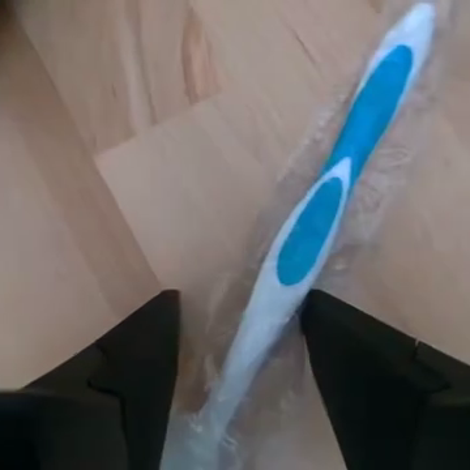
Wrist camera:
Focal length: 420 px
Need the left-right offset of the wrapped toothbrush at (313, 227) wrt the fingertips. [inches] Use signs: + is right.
+0.6
